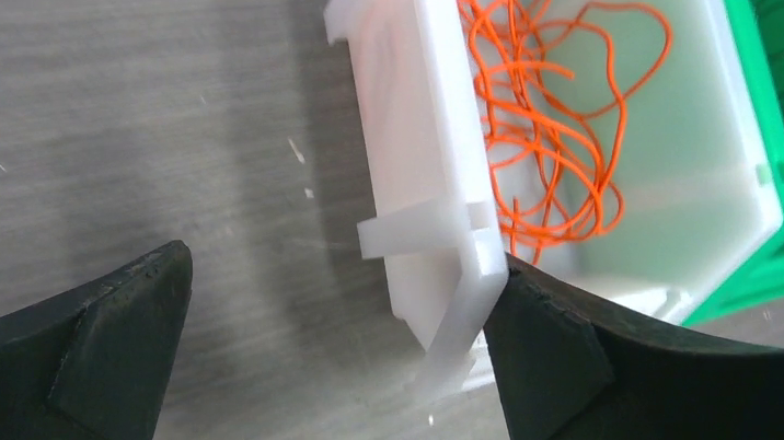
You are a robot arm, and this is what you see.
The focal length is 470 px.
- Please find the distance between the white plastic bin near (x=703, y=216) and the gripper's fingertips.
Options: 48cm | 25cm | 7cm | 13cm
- 13cm
